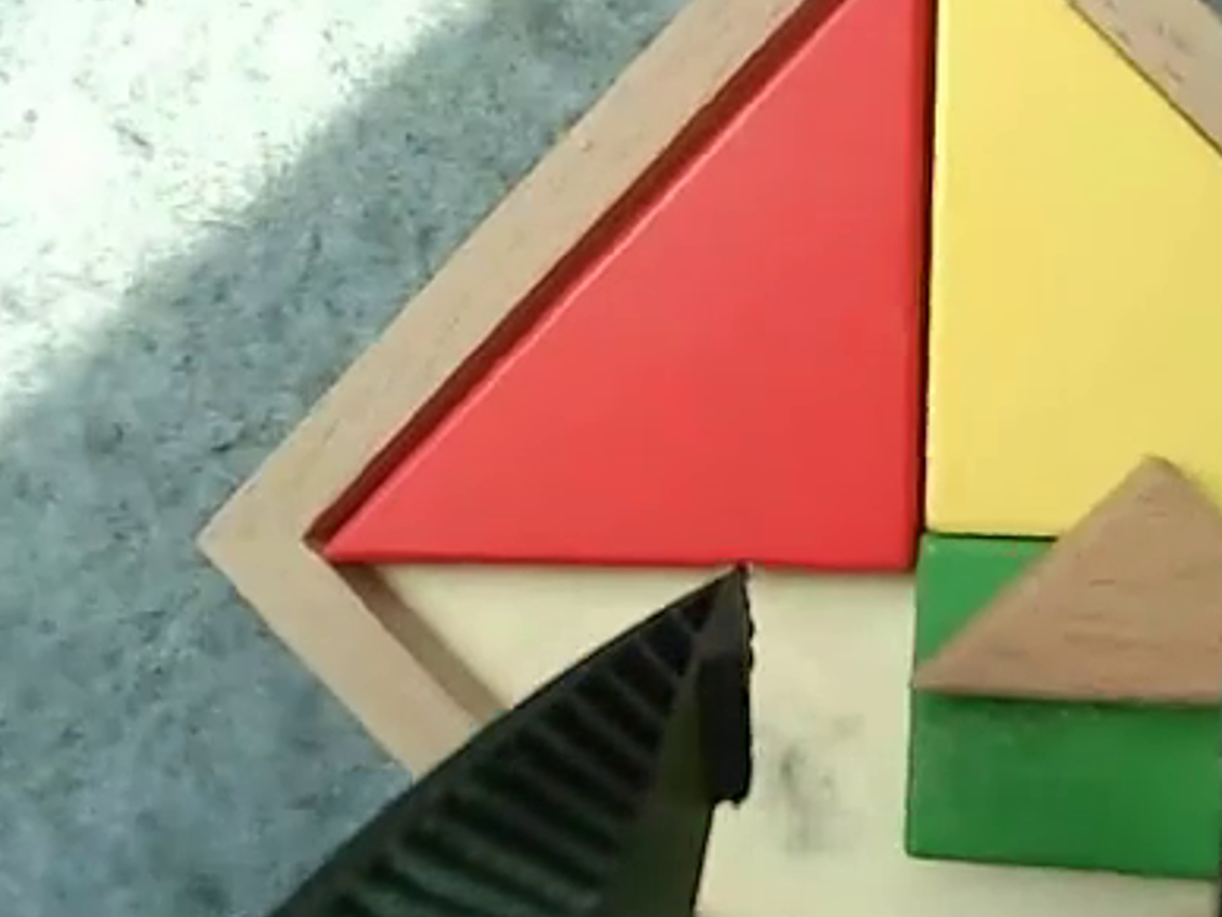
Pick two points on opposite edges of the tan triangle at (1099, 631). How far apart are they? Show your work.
True size: about 1.9 cm
Endpoints: (1036, 563), (1164, 702)
Apparent size = sqrt((1164 - 1036)^2 + (702 - 563)^2) = 189 px
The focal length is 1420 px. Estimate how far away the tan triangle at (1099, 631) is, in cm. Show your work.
Distance from the camera = focal length * true size / apparent size = 1420 * 1.9 / 189 = 14.3 cm
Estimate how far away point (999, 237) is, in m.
0.15
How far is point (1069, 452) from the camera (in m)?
0.15
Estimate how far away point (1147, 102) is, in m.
0.15
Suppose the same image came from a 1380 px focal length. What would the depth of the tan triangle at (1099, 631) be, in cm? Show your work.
Distance from the camera = focal length * true size / apparent size = 1380 * 1.9 / 189 = 13.9 cm
